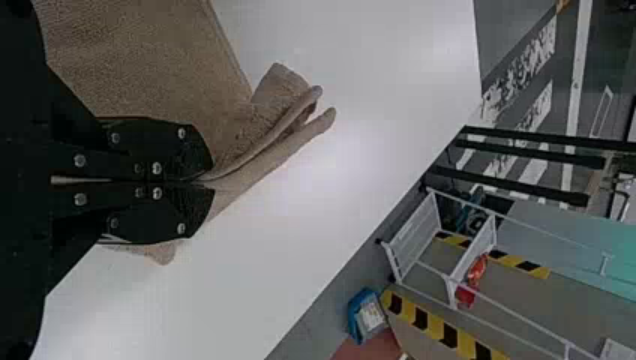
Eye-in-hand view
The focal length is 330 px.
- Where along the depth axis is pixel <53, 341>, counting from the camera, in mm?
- 274 mm from the camera.
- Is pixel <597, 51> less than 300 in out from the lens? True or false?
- true
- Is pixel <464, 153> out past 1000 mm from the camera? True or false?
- true
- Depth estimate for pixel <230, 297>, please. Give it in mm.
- 386 mm.
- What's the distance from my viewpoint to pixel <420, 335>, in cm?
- That's 202.0 cm.
